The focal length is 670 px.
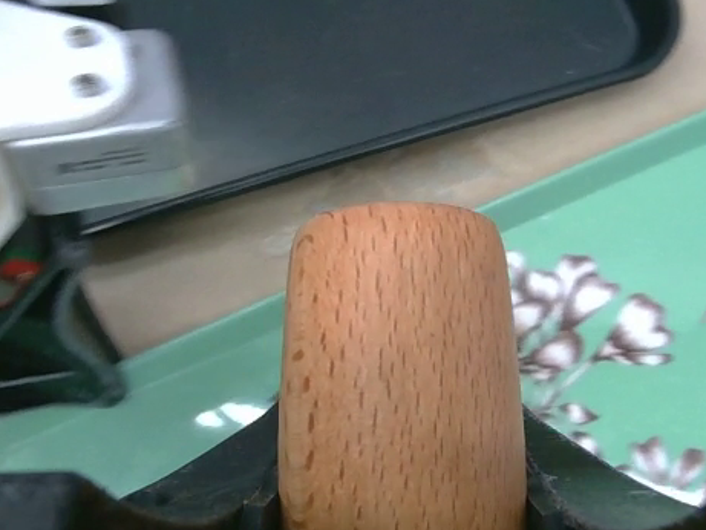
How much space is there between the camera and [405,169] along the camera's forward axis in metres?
0.321

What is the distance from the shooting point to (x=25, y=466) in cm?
29.9

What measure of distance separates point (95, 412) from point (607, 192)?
0.253m

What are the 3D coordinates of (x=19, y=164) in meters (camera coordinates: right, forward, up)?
(-0.075, 0.157, 0.023)

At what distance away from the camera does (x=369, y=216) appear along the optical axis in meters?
0.097

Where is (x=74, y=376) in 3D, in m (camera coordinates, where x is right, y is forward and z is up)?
(-0.108, 0.268, -0.043)

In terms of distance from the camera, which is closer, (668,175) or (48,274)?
(48,274)

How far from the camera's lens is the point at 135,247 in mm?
326

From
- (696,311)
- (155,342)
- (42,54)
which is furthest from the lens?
(155,342)

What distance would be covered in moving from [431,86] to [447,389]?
0.874 feet

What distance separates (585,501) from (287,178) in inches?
9.84

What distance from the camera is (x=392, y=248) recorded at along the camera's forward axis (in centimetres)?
9.4

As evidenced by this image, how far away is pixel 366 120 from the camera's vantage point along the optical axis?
0.328m

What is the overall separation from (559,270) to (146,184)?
19.4cm

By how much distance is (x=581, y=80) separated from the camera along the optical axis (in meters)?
0.302

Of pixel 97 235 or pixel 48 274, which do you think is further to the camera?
pixel 97 235

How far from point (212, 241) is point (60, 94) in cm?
17.1

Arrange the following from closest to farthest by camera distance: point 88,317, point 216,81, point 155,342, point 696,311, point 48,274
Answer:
point 48,274, point 88,317, point 696,311, point 155,342, point 216,81

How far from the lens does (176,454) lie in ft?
0.962

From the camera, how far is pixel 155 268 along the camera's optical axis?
0.321 metres

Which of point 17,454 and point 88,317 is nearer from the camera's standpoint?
point 88,317

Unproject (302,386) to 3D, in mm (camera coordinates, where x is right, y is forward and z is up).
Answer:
(-7, 90, -16)
